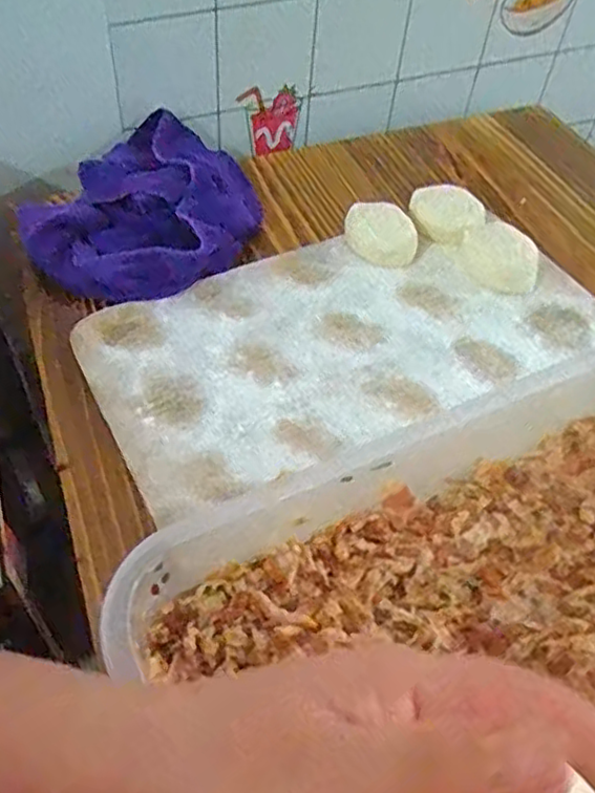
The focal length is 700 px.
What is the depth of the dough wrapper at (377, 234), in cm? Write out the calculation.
Endpoints: (344, 235), (418, 235)
Physical size ≈ 6.3 cm
Apparent size = 418 - 344 = 74 px
Depth = focal length × physical size / apparent size = 700 × 6.3 / 74 = 59.6 cm
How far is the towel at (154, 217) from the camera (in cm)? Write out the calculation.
Endpoints: (57, 286), (235, 160)
Physical size ≈ 18.8 cm
Apparent size = √((235 - 57)² + (286 - 160)²) = 218 px
Depth = focal length × physical size / apparent size = 700 × 18.8 / 218 = 60.4 cm
